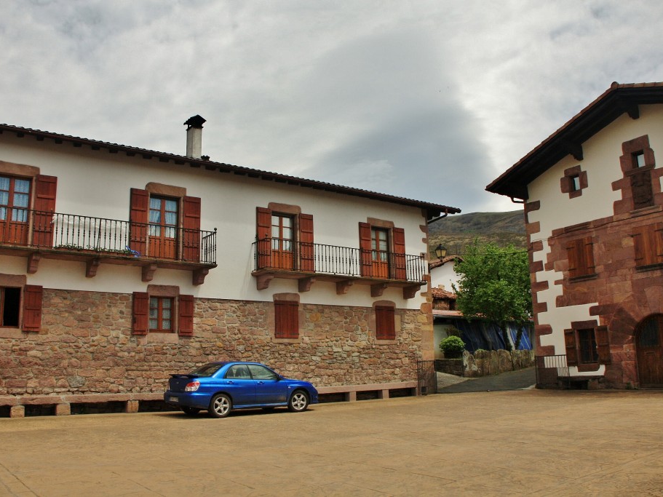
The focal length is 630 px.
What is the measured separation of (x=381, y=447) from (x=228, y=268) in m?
10.4

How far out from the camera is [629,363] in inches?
763

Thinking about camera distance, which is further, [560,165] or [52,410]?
[560,165]

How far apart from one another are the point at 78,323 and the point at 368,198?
1061 centimetres

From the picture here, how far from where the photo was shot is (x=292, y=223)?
67.3 feet

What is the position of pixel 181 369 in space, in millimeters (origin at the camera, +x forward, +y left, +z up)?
(17232, 4099, -3302)

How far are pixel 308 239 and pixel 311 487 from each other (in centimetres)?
1413

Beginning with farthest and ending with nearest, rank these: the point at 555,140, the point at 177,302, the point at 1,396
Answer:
the point at 555,140 > the point at 177,302 > the point at 1,396

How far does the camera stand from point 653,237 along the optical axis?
19.1 m

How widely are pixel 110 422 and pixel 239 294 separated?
597 cm

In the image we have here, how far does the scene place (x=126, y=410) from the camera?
641 inches

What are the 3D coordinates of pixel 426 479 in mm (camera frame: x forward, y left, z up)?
(6908, -1039, -2524)

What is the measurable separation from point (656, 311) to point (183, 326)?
542 inches

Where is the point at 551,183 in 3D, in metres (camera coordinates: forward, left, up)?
(22.30, -7.71, 2.27)

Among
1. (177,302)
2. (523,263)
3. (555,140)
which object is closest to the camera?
(177,302)

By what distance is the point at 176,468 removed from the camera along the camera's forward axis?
306 inches

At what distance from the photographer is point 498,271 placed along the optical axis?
1380 inches

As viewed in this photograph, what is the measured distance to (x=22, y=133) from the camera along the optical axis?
15774 mm

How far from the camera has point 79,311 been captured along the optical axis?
16.1 metres

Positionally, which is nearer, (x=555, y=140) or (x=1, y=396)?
(x=1, y=396)

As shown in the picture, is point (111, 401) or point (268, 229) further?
point (268, 229)

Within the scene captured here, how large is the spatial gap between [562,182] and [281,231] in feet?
32.3

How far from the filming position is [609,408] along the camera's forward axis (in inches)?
566
